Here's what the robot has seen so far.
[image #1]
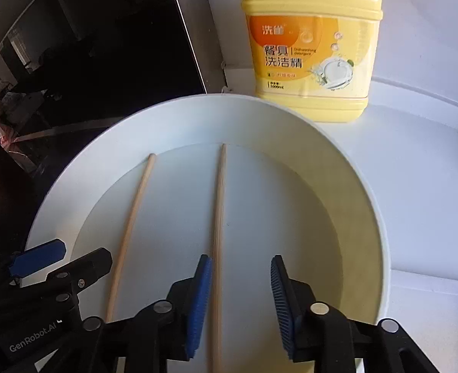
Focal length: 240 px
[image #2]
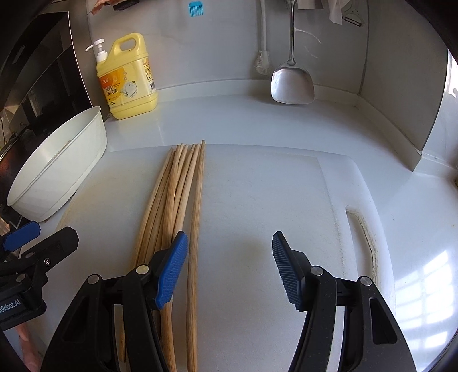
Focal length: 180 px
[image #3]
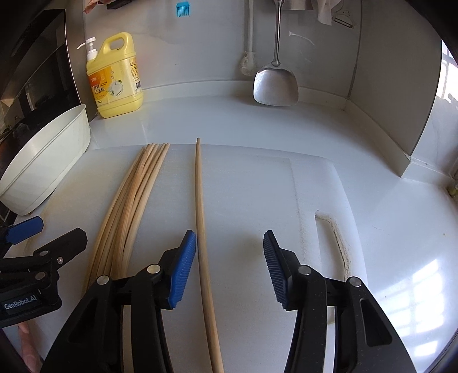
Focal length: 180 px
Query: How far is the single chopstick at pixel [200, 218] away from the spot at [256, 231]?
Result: about 0.047 m
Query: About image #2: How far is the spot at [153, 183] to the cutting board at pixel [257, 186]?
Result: about 0.115 m
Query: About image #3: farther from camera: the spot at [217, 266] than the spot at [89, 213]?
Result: no
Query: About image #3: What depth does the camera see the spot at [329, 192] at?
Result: about 0.162 m
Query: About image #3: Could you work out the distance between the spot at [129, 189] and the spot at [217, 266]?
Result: about 0.112 m
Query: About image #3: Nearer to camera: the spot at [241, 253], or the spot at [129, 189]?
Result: the spot at [241, 253]
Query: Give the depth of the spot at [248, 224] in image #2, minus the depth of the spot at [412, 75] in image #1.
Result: -0.082 m
